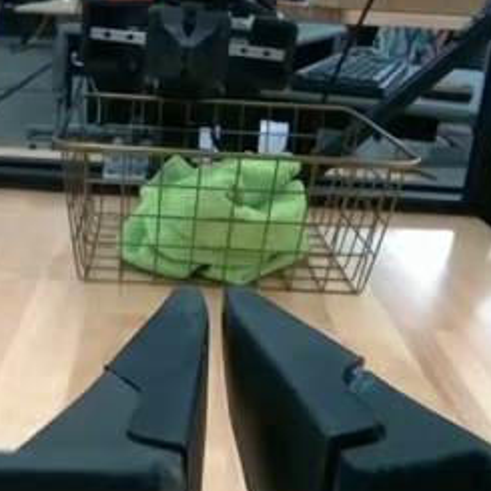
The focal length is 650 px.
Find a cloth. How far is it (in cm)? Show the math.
Pixel: (213, 227)
Edges: (127, 220), (303, 220)
Span in the image = 303 - 127 = 176 px
Real span ≈ 15.4 cm
Distance from the camera = focal length · real span / span in the image = 650 · 15.4 / 176 = 56.9 cm
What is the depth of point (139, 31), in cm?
57.6
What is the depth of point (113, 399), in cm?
6.8
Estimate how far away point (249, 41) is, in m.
0.577
